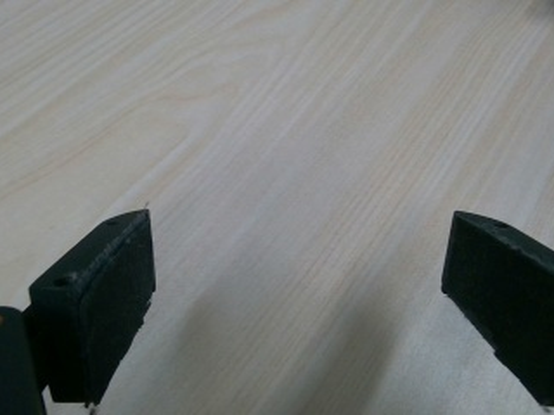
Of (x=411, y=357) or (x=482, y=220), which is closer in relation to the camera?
(x=482, y=220)

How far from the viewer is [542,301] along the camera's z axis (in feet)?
0.23

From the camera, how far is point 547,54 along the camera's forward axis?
17.7 centimetres

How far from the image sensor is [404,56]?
0.17m

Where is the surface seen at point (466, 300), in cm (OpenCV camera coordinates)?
(4.4, 2.2, 8.9)

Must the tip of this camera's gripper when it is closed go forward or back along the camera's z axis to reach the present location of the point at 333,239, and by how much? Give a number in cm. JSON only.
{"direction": "forward", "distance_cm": 2.1}

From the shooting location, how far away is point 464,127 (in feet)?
0.52

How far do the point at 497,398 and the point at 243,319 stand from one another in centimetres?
8.0

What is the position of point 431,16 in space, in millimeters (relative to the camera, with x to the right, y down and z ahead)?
(77, -96, 189)

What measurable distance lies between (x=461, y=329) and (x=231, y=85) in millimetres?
131

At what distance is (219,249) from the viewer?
0.13m

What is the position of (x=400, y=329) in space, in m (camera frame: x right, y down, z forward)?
(0.039, 0.039, 0.121)

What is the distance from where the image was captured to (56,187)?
5.58 inches

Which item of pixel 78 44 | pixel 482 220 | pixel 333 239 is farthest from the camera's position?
pixel 78 44

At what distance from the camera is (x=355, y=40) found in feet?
0.59

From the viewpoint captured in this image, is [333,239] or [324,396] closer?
[324,396]

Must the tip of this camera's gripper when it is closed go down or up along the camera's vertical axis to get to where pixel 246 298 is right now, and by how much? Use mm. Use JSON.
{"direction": "down", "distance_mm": 23}

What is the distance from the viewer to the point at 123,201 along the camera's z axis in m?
0.14

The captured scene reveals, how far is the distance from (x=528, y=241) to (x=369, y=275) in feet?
0.19

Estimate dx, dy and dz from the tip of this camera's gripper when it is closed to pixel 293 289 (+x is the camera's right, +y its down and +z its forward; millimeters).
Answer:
(-1, 20, 12)

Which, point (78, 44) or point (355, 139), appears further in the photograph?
point (78, 44)

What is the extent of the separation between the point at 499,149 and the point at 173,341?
0.469ft

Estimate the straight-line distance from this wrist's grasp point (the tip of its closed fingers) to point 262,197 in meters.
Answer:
0.03

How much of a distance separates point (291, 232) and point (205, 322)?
0.140ft

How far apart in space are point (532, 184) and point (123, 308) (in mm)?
150

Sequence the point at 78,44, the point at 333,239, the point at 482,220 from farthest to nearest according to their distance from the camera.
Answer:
the point at 78,44
the point at 333,239
the point at 482,220

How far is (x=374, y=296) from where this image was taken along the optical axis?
4.94 inches
